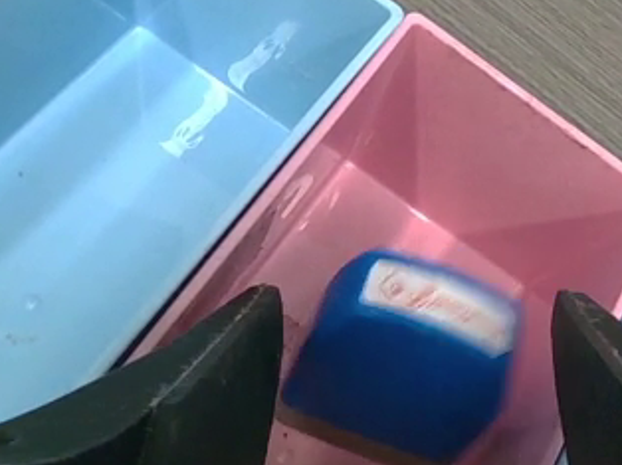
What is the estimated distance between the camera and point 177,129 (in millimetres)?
223

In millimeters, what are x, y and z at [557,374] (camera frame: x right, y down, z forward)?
(48, 28, 145)

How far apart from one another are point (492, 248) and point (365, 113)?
0.059 m

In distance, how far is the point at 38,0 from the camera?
0.185m

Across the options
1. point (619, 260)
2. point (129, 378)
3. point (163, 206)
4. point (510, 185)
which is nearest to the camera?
point (129, 378)

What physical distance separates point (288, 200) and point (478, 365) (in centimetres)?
5.7

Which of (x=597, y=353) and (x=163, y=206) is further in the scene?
(x=163, y=206)

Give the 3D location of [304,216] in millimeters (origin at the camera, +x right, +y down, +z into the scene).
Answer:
(-1, -5, 220)

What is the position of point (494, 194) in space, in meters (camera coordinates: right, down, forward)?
(0.048, -0.010, 0.200)

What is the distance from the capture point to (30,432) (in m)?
0.087

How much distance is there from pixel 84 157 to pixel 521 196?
4.54 inches

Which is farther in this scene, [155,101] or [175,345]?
[155,101]

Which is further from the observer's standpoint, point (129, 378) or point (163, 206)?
point (163, 206)

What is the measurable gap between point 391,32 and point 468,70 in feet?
0.067

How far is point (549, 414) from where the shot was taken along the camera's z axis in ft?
0.497

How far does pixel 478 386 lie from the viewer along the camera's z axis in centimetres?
15.2

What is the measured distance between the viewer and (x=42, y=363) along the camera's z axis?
0.194m

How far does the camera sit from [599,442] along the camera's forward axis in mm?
109

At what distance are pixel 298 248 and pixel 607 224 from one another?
0.084 meters

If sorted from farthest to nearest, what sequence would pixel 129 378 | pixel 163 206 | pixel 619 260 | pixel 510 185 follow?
pixel 163 206 > pixel 510 185 > pixel 619 260 > pixel 129 378

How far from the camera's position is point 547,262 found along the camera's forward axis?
208 millimetres

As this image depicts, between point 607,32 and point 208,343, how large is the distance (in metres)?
0.222

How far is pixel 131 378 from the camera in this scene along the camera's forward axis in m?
0.104
